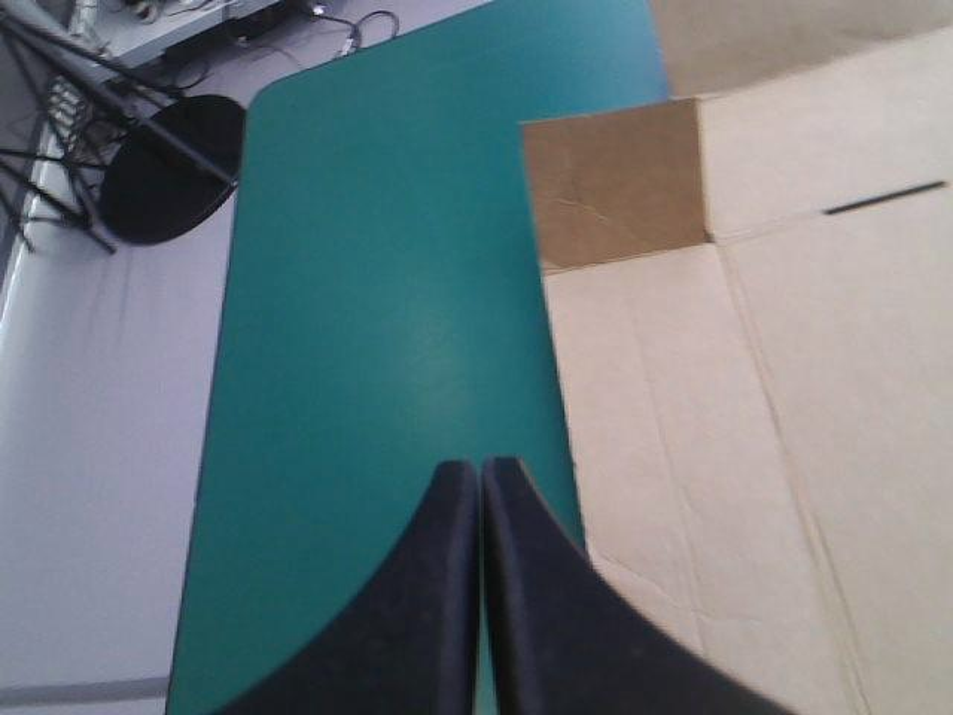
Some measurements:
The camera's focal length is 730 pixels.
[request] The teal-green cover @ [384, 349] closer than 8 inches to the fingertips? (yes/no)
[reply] No.
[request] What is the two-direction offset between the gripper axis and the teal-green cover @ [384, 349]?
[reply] Left: 2.2 inches, down: 4.6 inches.
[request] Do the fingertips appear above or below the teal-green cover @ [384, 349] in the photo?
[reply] Below.
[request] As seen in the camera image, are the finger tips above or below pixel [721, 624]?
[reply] Above.
